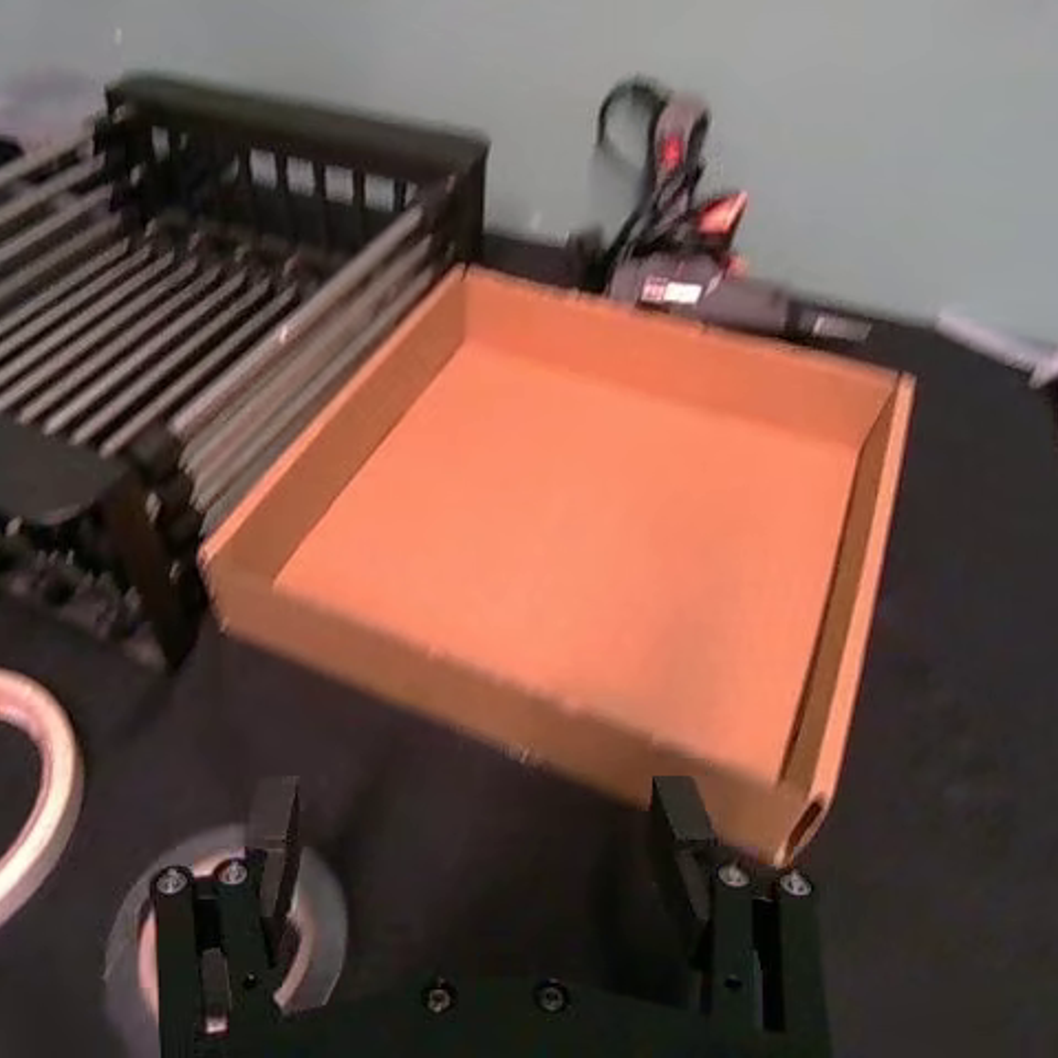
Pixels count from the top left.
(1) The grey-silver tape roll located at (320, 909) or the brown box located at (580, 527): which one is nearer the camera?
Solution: The nearer one is the grey-silver tape roll.
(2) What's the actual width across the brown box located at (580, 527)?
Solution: Around 20.2 cm, I'd say.
